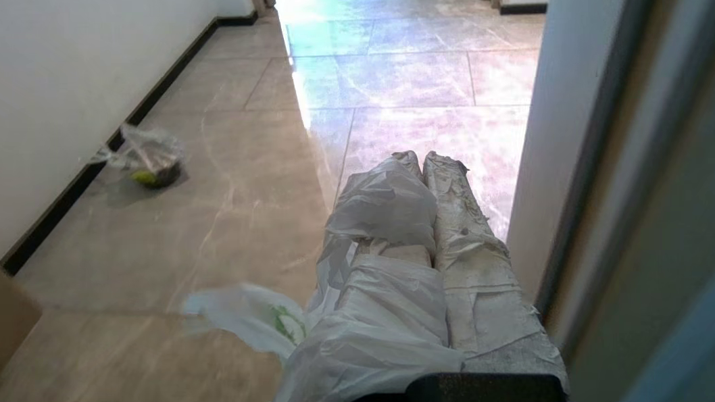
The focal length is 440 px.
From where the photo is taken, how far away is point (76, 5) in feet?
4.23

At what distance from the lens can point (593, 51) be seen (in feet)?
1.03

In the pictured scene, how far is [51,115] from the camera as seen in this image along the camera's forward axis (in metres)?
1.21

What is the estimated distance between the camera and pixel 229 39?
78.88 inches

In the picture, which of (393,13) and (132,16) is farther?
(393,13)

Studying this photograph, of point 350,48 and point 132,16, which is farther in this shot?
point 350,48

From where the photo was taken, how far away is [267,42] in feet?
6.35

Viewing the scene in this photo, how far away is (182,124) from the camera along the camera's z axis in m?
1.52

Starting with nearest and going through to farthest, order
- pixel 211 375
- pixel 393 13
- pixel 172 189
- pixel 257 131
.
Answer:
pixel 211 375
pixel 172 189
pixel 257 131
pixel 393 13

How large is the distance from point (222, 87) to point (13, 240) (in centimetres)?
84.6

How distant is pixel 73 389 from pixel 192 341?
22.6 cm

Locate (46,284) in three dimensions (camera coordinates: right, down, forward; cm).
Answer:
(-73.2, 19.5, 106.9)

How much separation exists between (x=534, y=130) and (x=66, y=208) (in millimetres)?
1275

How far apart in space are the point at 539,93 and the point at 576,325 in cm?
24.5

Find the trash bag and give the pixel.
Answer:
[361,312]

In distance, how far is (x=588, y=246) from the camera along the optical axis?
363 mm

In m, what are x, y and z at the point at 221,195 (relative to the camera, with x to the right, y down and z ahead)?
(-0.375, -0.015, 1.231)

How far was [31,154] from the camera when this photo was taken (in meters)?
1.16
